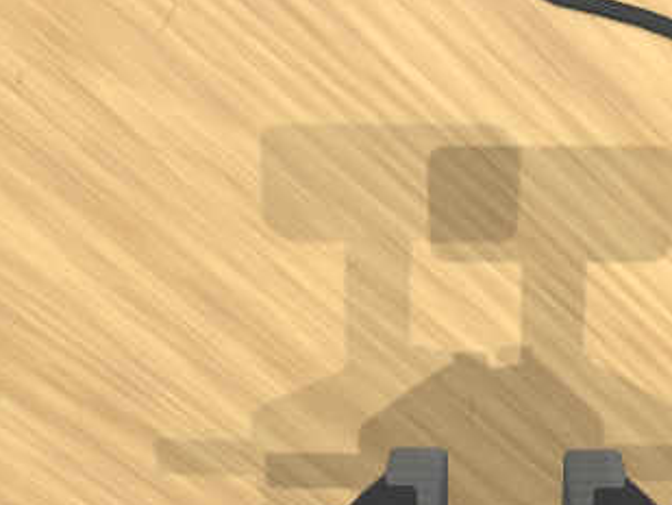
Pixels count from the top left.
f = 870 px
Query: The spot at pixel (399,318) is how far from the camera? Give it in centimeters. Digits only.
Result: 22.3
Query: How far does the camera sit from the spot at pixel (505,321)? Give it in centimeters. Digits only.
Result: 21.8
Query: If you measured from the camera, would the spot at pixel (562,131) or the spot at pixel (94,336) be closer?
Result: spot at pixel (562,131)
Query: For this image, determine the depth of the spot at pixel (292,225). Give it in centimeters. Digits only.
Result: 22.1
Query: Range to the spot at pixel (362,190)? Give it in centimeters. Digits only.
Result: 21.5
